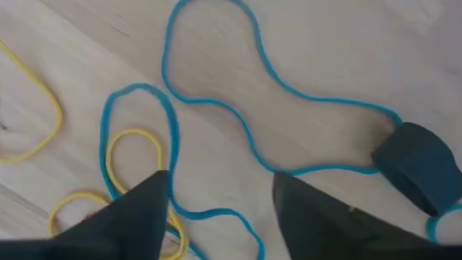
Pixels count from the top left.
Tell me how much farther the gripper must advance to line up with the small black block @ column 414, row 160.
0.6 inches

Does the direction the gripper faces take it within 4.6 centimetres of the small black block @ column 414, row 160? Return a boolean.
false

